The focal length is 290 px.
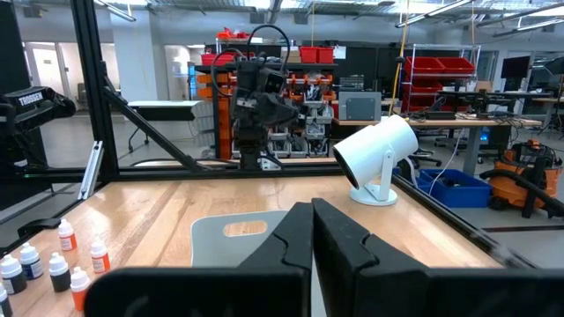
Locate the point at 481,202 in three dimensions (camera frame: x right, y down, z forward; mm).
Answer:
(1717, 362, 2469)

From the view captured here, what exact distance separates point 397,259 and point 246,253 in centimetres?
35.1

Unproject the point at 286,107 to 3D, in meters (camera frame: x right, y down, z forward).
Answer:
(0.007, -0.099, 0.542)

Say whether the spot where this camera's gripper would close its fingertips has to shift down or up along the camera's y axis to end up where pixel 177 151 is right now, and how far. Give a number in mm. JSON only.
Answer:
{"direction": "up", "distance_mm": 40}

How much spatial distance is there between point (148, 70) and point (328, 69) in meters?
3.74

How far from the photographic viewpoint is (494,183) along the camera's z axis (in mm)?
2503

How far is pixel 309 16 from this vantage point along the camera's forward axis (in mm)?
4753

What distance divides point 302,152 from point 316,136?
0.17m

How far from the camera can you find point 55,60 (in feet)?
13.69

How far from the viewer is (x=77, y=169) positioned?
0.75m

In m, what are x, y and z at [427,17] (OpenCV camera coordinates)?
(2.411, -2.391, 4.757)

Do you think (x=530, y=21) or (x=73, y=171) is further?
(x=530, y=21)

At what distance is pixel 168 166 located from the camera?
780 mm

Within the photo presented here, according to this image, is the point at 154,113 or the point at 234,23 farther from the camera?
the point at 234,23

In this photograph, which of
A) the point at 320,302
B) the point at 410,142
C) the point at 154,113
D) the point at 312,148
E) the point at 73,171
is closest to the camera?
the point at 320,302

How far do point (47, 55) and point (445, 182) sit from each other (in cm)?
544.6

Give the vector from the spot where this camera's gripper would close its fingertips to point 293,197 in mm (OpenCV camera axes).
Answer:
(11, 65, 530)

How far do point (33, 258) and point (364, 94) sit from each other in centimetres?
225.3

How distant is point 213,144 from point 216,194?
2183 millimetres

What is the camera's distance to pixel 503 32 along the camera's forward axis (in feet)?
15.58

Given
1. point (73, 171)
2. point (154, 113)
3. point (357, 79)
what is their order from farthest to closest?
point (357, 79), point (154, 113), point (73, 171)

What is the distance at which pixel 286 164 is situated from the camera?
0.82 meters

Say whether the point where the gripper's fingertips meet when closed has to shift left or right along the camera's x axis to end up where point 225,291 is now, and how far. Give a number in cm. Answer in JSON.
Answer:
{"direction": "left", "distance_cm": 1.8}

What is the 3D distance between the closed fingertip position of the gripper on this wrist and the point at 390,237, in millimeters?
422

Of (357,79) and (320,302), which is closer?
(320,302)

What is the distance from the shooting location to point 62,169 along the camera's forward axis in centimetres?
74.9

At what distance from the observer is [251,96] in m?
0.60
